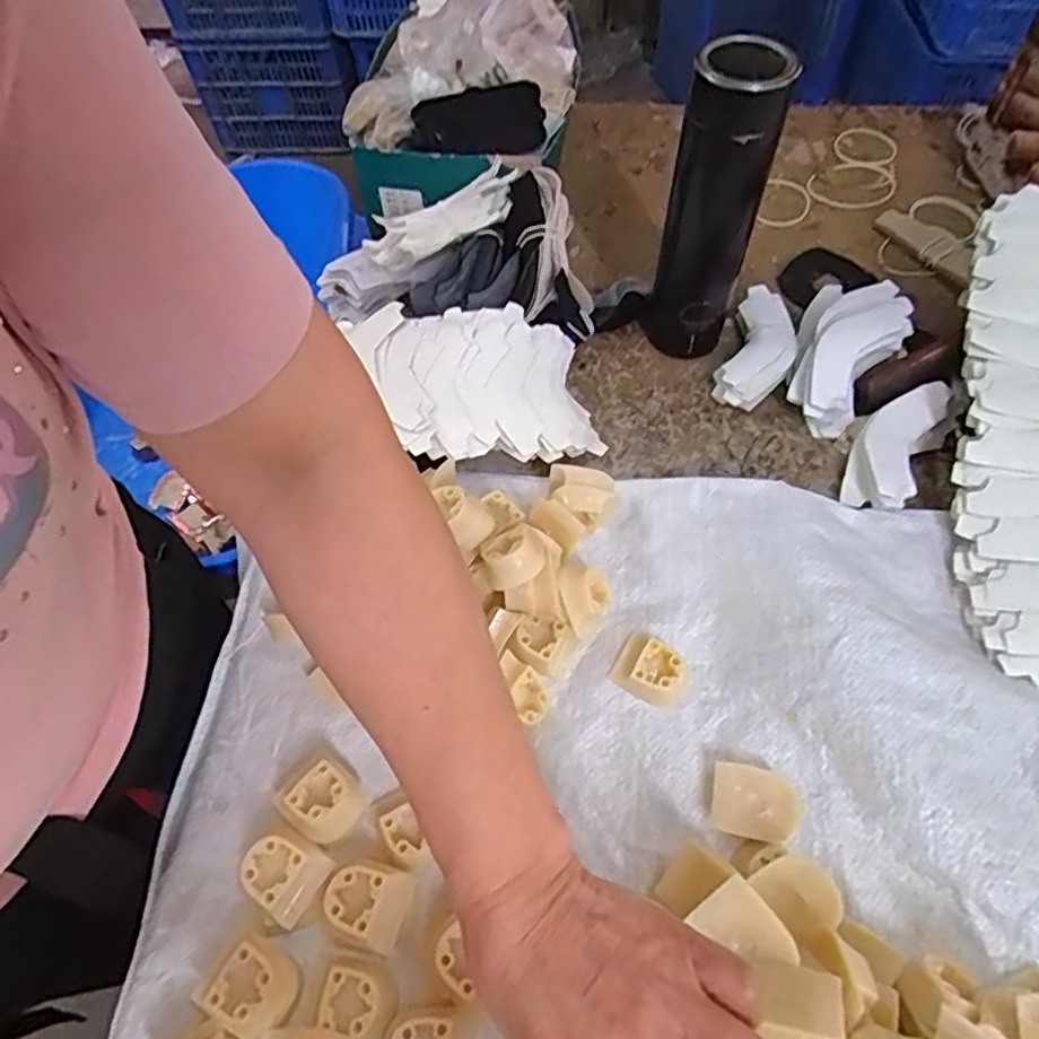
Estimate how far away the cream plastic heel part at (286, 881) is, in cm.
38.7
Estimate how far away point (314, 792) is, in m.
0.390
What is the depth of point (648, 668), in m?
0.443
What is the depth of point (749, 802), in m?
0.400
